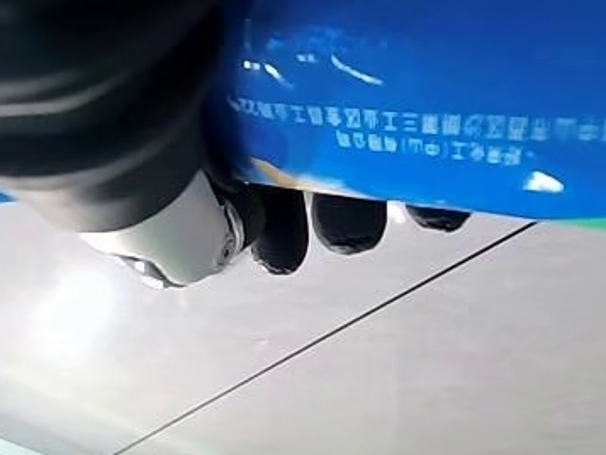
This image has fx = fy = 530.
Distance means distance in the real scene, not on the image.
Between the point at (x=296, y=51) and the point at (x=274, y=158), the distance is 1.9 centimeters.
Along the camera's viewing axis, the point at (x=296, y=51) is 7.6 centimeters out.
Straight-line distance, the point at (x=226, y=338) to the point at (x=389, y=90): 67.6 centimeters.
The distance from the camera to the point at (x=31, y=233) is 63.1 centimeters.
